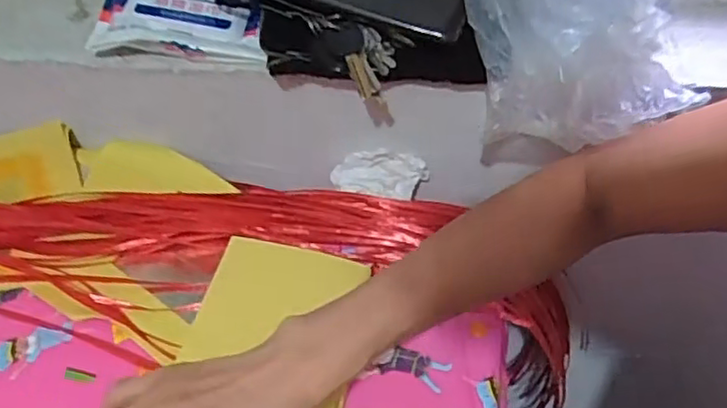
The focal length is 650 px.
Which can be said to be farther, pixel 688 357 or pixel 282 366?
pixel 688 357

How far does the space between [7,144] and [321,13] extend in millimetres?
352

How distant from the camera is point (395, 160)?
56.5cm

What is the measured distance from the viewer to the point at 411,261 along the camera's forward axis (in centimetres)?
38.3

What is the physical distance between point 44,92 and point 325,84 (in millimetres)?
264

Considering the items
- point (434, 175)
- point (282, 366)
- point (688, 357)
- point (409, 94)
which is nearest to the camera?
point (282, 366)

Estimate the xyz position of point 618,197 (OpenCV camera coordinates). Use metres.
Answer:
(0.146, -0.004, 0.370)

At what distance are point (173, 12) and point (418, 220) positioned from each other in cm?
26.6

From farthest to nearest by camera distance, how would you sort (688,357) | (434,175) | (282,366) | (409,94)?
(688,357) → (434,175) → (409,94) → (282,366)

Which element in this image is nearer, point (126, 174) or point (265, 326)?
point (265, 326)

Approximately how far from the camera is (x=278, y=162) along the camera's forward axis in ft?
1.980

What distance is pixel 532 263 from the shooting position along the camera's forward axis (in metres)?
0.395

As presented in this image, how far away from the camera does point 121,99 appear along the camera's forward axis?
58.5 centimetres

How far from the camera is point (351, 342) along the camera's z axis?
1.200ft

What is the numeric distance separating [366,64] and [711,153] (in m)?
0.252

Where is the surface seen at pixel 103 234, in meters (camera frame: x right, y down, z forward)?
(-0.223, 0.026, 0.568)

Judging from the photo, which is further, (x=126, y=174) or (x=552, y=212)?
(x=126, y=174)

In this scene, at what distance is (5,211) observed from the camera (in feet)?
1.929

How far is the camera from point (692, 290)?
68.1 cm

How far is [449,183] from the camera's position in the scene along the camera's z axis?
582mm

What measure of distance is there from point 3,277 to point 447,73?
0.417 meters

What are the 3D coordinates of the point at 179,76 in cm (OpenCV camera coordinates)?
(-15.3, -10.7, 54.9)

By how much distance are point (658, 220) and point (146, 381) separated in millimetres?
307
